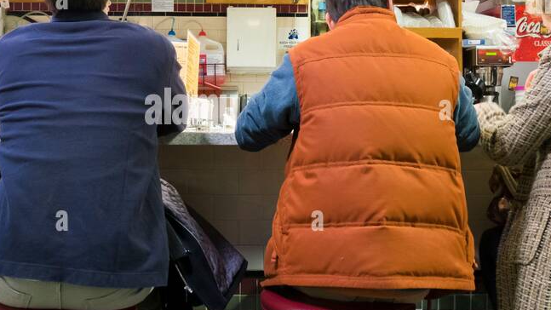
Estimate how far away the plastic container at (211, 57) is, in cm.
411.7
